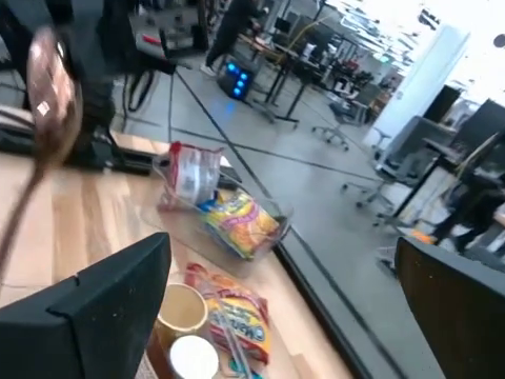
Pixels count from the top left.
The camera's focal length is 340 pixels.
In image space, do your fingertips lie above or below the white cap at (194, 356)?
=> The fingertips appear above the white cap at (194, 356) in the picture.
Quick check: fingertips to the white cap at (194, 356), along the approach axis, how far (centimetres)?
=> 13.6 centimetres from the fingertips.
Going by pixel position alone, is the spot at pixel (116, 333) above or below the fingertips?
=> In the 2D image, the spot at pixel (116, 333) is below the fingertips.
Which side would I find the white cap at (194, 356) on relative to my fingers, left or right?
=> Left, no doubt.
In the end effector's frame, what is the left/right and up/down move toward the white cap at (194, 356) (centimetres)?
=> The gripper should go 6.4 centimetres to the left and 18.8 centimetres down.
